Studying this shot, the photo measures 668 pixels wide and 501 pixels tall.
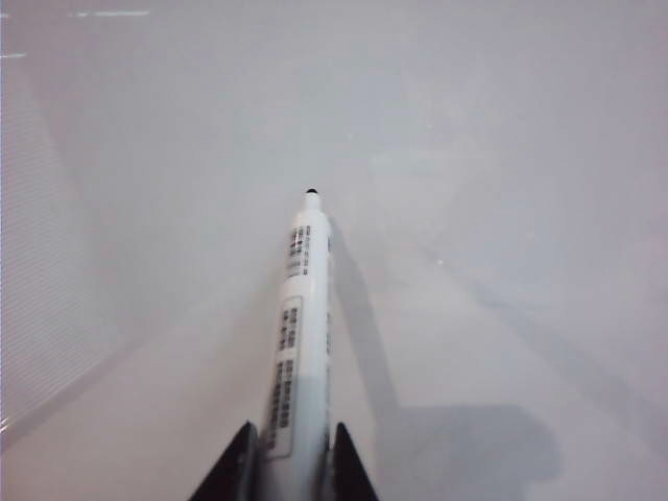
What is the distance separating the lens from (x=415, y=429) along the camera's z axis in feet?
0.80

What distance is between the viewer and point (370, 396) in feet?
0.80

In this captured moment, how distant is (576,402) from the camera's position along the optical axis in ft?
0.66

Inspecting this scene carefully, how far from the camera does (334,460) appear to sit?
84mm

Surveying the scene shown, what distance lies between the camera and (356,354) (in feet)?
0.78

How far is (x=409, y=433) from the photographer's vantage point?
244 mm

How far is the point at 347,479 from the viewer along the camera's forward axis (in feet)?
0.26

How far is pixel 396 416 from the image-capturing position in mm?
244

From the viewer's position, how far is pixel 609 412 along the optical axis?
0.642ft
